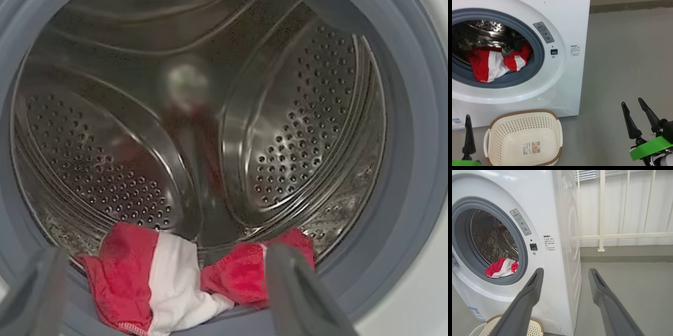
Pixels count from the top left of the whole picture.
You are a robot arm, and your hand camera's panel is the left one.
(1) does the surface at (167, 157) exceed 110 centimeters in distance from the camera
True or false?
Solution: False
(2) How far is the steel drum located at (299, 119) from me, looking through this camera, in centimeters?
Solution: 70.5 centimeters
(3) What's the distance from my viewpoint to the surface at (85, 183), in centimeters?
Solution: 70.8 centimeters
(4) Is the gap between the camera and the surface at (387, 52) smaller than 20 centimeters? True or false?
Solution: False
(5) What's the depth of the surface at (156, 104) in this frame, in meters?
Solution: 0.694 meters
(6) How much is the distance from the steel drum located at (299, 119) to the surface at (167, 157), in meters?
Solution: 0.188 meters
